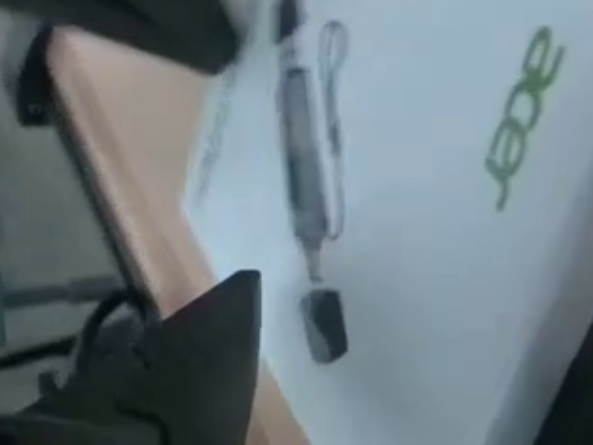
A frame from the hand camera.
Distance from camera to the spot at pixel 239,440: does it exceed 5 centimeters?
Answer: yes
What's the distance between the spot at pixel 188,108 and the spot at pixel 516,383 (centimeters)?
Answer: About 14.1 centimeters.
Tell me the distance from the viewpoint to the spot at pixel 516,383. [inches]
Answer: About 3.2 inches.
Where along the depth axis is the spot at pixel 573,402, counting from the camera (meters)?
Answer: 0.075 meters or so.
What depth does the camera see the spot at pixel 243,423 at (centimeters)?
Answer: Depth: 9.3 centimeters.
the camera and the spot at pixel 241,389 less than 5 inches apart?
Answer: yes
